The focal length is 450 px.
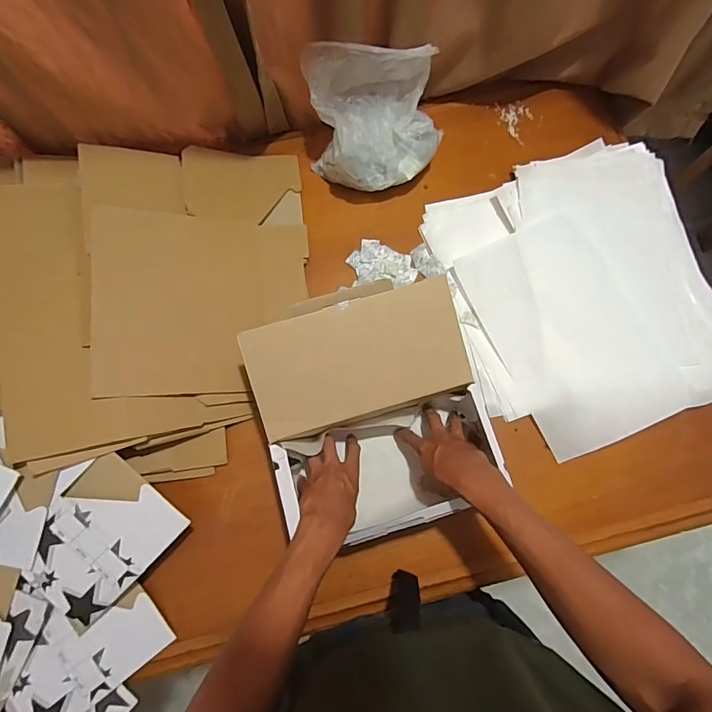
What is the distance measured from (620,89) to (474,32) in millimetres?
254

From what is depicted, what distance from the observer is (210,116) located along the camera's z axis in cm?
70.3

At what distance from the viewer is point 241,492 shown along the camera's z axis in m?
0.672

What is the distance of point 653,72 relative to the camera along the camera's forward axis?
66.8 centimetres

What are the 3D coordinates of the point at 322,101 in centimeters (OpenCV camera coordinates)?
(-5.1, -38.2, 66.9)

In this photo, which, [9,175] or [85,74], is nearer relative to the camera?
[85,74]

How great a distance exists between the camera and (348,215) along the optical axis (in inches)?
29.90

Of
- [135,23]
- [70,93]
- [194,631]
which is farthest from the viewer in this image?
[194,631]

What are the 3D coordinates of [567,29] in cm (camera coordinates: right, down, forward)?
(31.9, -49.4, 67.7)

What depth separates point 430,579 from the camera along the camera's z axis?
651mm

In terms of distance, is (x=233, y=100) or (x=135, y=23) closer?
(x=135, y=23)

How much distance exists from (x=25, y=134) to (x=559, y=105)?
0.864 metres

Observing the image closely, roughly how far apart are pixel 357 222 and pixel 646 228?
463 mm

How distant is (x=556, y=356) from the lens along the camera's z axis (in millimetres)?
669

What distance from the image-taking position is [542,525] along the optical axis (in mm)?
463

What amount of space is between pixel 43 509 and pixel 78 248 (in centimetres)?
34.6

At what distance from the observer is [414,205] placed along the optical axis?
763 mm

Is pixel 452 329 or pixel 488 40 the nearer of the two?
pixel 452 329

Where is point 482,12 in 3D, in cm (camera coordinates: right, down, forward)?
(18.3, -49.8, 64.8)

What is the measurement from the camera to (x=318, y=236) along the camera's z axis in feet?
2.455

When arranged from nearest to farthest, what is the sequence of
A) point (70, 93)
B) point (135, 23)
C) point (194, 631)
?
point (135, 23)
point (70, 93)
point (194, 631)

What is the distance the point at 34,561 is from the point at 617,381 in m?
0.825

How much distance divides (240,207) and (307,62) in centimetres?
23.4
